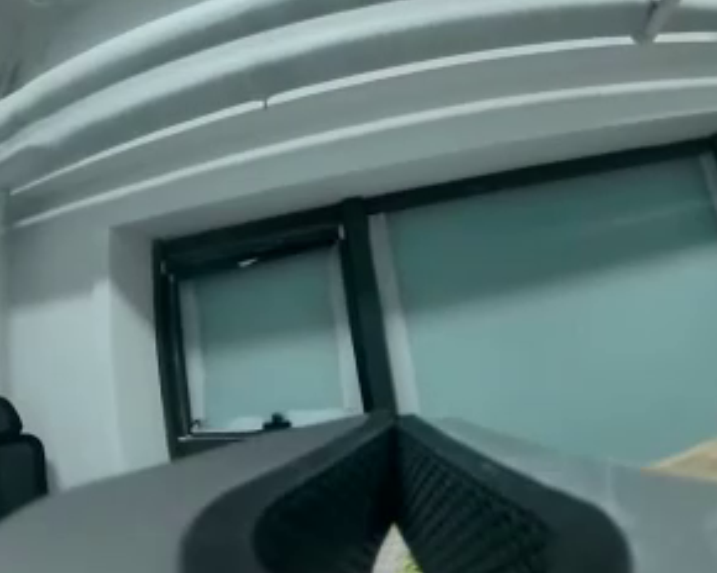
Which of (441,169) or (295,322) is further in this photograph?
(295,322)

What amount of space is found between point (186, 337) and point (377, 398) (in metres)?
0.867

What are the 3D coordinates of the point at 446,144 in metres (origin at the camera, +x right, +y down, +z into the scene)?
(0.279, -0.456, 1.115)

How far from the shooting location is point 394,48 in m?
0.869

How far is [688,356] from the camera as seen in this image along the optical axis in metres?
1.179

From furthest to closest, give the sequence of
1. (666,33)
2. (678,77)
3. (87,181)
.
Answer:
(87,181) → (678,77) → (666,33)

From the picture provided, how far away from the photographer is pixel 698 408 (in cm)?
114.8

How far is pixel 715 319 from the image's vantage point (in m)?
1.162

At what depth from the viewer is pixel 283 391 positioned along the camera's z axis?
1492 millimetres

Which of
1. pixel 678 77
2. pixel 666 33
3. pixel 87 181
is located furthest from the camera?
pixel 87 181

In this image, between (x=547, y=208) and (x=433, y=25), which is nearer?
(x=433, y=25)

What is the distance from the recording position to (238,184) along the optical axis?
123.7 centimetres

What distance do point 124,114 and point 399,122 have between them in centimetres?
87.3

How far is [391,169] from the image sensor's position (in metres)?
1.189

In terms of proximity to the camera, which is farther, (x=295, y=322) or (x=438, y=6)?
(x=295, y=322)

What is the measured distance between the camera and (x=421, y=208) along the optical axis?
1453mm

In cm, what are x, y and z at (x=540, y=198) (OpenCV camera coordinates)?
(73.2, -34.3, 136.2)

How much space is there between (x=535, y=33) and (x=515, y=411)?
1288mm

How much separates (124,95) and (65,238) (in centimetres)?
76.3

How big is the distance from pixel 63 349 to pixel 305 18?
1.489 m

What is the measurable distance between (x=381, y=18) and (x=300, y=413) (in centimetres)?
139.5

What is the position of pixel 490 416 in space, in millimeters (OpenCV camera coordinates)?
(482, 496, 1327)

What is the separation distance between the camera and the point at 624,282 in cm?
126.4
